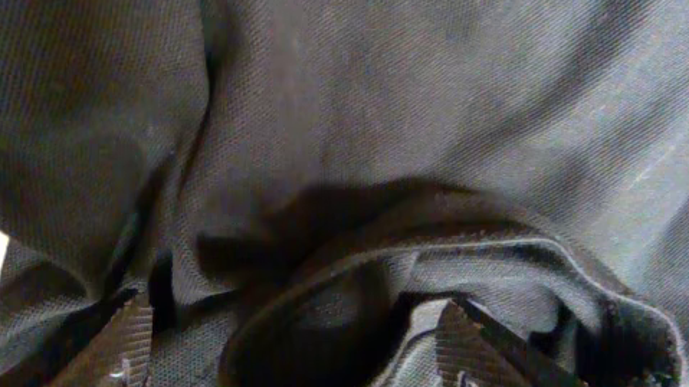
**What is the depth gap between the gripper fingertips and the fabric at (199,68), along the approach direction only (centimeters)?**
2.5 cm

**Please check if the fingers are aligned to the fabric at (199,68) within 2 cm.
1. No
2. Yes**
1.

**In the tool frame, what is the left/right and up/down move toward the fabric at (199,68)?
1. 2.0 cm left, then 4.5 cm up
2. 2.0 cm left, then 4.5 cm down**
1.

